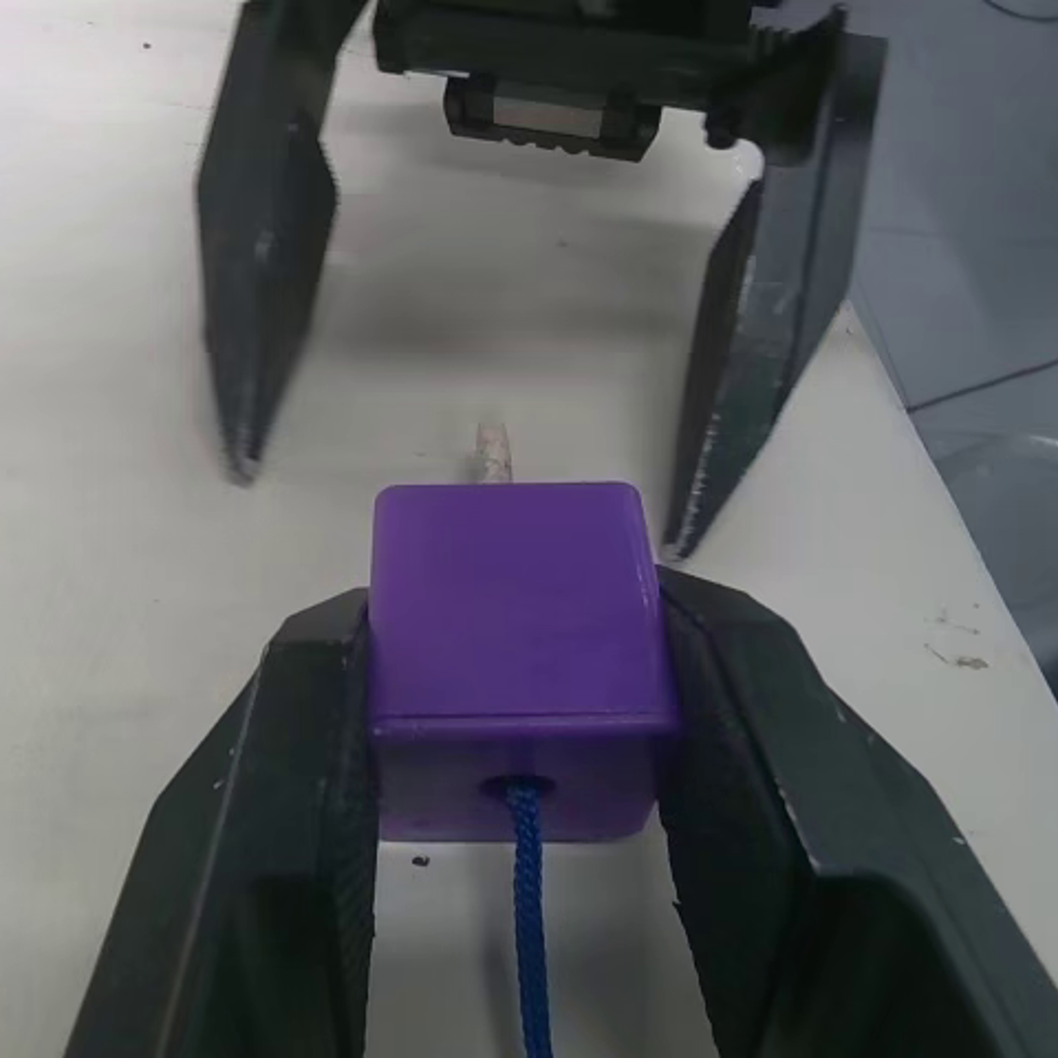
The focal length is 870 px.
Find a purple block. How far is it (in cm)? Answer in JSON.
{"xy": [521, 662], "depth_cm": 8.1}
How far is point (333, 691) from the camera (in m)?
0.072
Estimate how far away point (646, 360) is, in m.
0.146
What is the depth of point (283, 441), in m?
0.130
